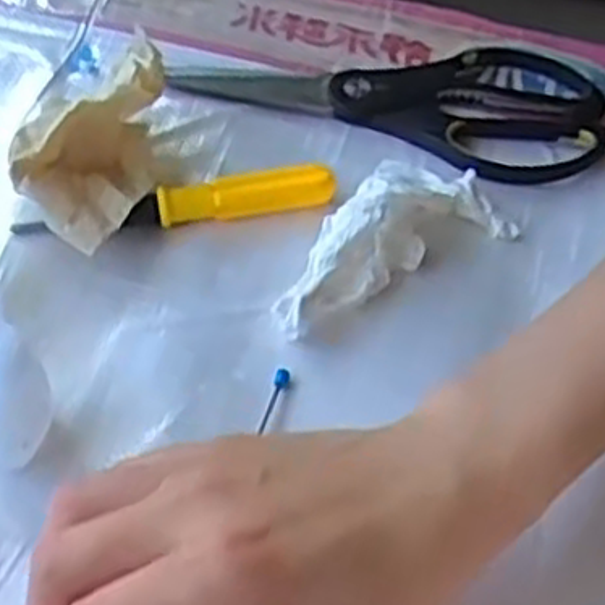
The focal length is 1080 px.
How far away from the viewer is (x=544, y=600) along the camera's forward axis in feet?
1.299

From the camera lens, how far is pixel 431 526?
0.334m

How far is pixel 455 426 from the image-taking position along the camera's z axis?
0.362 metres

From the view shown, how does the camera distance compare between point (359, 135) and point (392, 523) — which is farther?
point (359, 135)

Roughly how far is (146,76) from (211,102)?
0.209 feet

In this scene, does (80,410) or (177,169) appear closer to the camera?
(80,410)

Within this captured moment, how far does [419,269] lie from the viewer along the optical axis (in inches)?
18.85

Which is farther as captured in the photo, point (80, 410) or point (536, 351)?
point (80, 410)

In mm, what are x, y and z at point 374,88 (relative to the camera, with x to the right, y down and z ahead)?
(36, -108, 545)

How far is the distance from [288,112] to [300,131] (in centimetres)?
1.4

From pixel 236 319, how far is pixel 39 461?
4.03 inches

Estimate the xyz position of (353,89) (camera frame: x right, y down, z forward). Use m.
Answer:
(0.026, -0.107, 0.544)

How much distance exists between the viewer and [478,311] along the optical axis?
1.581ft

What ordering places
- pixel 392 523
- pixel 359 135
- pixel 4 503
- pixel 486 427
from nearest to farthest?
pixel 392 523 < pixel 486 427 < pixel 4 503 < pixel 359 135

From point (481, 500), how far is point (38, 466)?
6.55 inches

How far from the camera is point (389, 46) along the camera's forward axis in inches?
23.25

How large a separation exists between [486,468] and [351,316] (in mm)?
123

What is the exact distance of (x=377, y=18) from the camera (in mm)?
601

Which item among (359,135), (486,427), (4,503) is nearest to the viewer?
(486,427)

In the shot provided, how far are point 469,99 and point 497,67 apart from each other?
34 mm

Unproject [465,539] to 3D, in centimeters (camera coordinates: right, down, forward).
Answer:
(4.9, 7.2, 34.6)

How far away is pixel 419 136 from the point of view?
532 mm

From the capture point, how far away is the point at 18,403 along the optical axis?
38.6 cm
